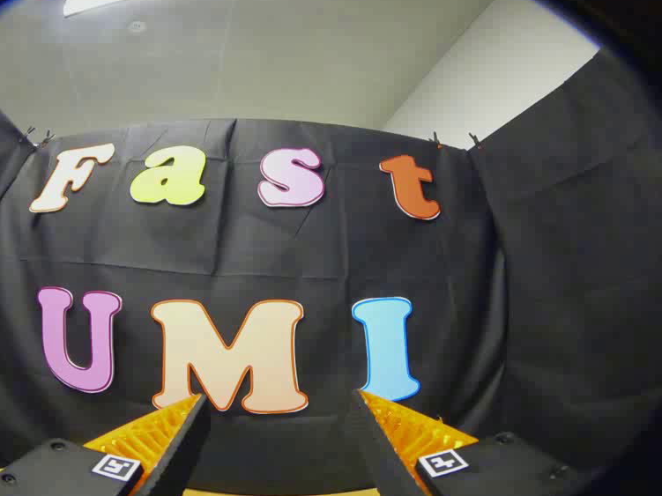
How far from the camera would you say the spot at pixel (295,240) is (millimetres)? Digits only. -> 742
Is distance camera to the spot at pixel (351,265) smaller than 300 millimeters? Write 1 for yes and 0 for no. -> 0
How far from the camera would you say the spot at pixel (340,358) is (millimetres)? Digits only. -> 609
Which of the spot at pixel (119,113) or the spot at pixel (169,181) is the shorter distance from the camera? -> spot at pixel (169,181)
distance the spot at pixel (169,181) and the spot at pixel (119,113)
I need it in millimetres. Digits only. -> 2268
